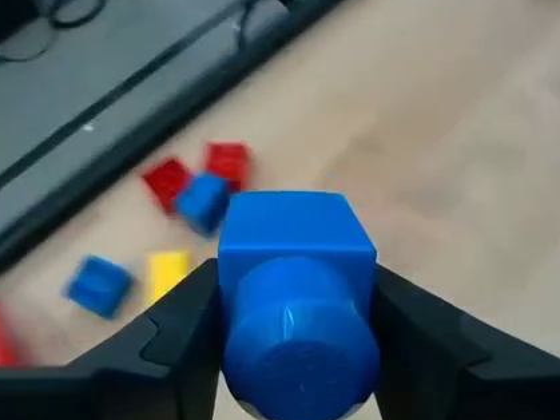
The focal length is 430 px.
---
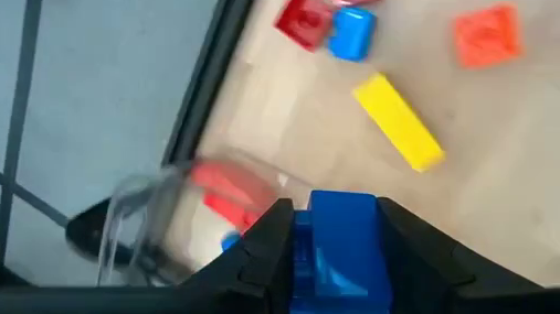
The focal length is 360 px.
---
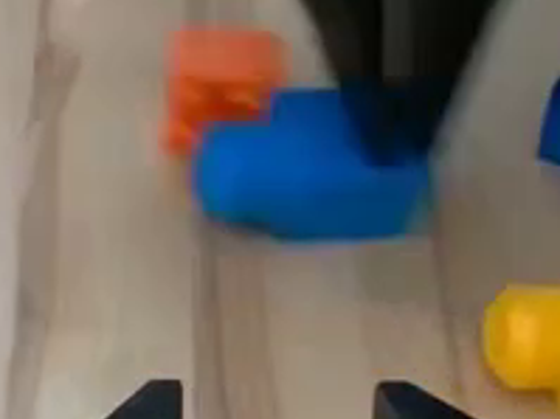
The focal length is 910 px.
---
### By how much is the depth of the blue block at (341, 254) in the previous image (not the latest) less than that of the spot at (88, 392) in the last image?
0.139 m.

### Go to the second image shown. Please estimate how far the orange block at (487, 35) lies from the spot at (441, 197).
Approximately 0.121 m.

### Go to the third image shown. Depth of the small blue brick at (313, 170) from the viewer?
Approximately 0.243 m.

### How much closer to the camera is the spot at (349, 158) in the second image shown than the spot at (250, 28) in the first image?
0.117 m.

